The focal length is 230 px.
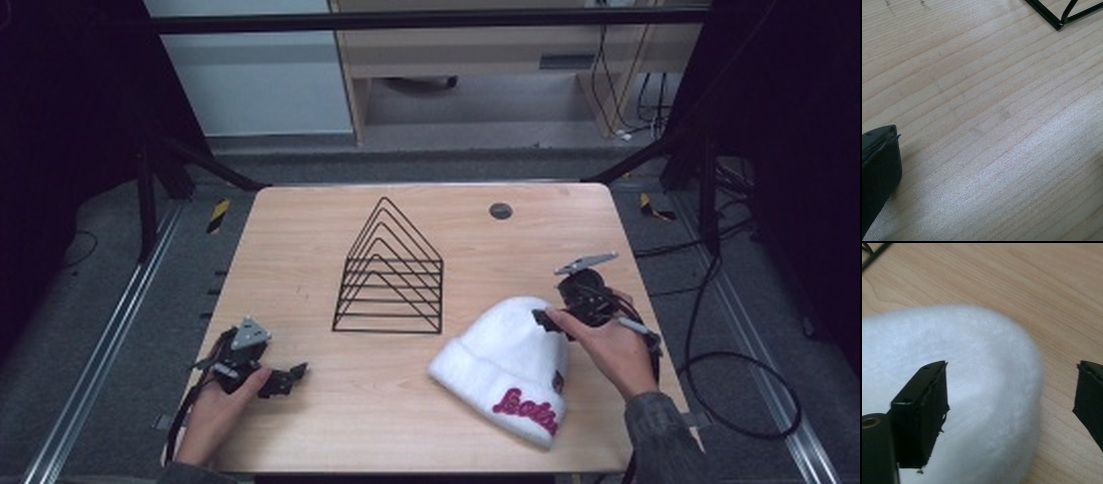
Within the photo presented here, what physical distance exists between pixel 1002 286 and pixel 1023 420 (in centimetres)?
11.6

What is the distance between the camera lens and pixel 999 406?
0.165 meters

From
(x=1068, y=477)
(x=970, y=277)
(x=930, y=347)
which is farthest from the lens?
(x=970, y=277)

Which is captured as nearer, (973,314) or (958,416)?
(958,416)

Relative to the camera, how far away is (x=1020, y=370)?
0.172 m

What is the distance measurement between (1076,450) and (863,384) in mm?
164

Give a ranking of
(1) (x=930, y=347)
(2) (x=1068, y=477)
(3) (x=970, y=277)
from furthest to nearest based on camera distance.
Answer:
(3) (x=970, y=277) > (1) (x=930, y=347) > (2) (x=1068, y=477)

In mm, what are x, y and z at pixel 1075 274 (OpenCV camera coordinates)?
(83, -79, 197)

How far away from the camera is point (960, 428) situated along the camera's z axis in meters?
0.163

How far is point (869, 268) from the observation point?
0.707 ft

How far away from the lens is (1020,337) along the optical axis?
0.182 metres

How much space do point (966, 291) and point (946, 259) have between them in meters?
0.042

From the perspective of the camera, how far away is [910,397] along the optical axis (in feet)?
0.236

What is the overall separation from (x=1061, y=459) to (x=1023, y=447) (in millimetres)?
27

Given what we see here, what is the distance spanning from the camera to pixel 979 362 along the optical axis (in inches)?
6.87

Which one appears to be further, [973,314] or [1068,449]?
[973,314]

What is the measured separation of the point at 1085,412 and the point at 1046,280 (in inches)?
5.71

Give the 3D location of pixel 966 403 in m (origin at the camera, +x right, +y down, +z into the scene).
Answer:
(-0.011, 0.029, 0.168)

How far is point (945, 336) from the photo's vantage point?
182 millimetres

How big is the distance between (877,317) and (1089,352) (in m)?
0.179

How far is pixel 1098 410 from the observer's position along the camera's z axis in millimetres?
79

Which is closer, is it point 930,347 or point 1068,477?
point 1068,477

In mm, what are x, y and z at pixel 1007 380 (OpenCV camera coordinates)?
(19, 13, 171)
